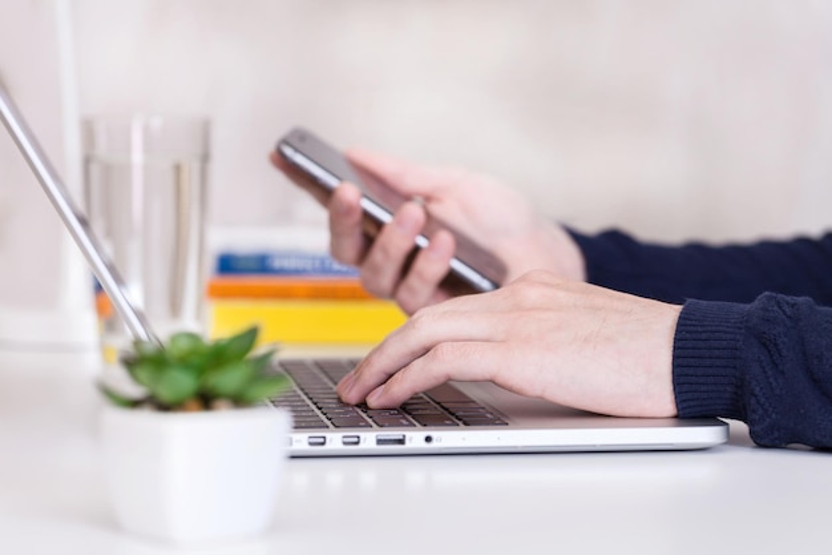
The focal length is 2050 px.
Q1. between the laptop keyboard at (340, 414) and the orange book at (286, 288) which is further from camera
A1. The orange book.

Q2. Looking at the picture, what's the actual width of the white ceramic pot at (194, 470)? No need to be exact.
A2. Approximately 6 cm.

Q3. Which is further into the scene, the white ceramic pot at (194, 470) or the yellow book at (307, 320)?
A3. The yellow book.

